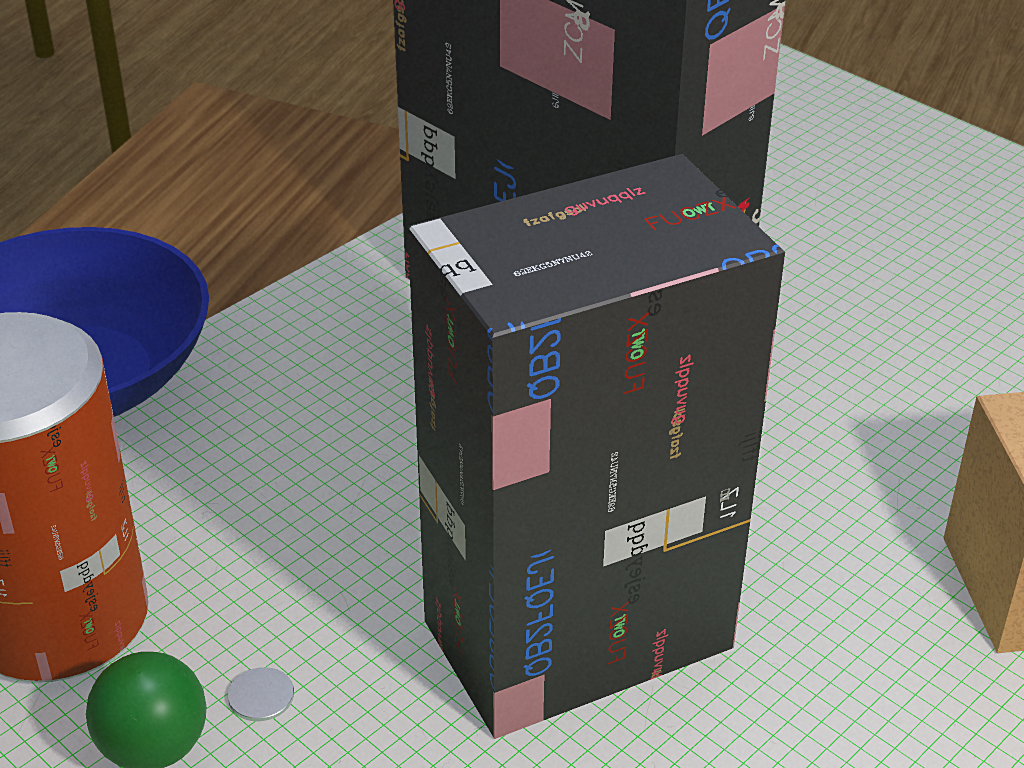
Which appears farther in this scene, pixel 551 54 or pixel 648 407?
pixel 551 54

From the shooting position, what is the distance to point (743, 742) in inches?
23.14

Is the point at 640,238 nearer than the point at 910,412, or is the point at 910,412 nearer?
the point at 640,238

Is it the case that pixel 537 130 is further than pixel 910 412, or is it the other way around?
pixel 910 412

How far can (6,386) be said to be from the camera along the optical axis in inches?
21.43

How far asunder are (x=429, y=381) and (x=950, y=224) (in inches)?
15.26

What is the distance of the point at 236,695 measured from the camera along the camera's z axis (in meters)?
0.60

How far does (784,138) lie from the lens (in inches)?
35.23

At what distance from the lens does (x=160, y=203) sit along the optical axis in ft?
2.78

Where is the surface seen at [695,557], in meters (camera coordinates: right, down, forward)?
(0.062, 0.059, 0.577)

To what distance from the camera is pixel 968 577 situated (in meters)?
0.64

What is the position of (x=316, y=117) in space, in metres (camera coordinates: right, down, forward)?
(-0.105, -0.143, 0.912)

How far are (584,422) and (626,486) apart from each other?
0.121 feet

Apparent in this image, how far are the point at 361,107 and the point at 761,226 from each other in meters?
1.63

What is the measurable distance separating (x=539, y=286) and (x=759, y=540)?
0.700ft

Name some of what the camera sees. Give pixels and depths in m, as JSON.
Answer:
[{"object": "box", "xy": [588, 432], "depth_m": 0.516}, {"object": "coin", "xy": [260, 694], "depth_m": 0.601}]

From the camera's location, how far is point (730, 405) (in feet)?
1.76

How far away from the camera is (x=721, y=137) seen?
2.122 ft
